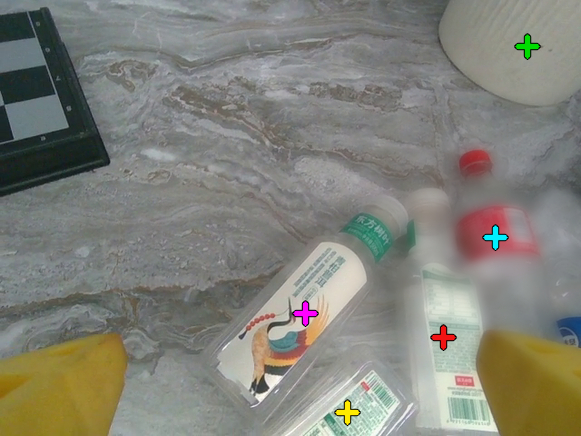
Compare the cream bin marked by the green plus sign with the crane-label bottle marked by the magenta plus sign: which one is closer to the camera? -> Between the cream bin marked by the green plus sign and the crane-label bottle marked by the magenta plus sign, the lens is nearest to the crane-label bottle.
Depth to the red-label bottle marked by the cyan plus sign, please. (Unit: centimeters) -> The red-label bottle marked by the cyan plus sign lies at roughly 30.3 centimeters from the camera.
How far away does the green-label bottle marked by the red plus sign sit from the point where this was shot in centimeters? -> The z-distance from the camera to the green-label bottle marked by the red plus sign is 25.1 centimeters.
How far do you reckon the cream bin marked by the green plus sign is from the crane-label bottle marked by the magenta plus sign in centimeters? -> Measured point to point, the cream bin marked by the green plus sign and the crane-label bottle marked by the magenta plus sign are 40.0 centimeters apart.
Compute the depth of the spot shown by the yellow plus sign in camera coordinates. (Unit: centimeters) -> Measured from the camera, the spot shown by the yellow plus sign is 21.6 centimeters away.
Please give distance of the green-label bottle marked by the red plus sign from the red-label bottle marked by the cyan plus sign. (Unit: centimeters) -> In the real scene, the green-label bottle marked by the red plus sign and the red-label bottle marked by the cyan plus sign are separated by 10.8 centimeters, point to point.
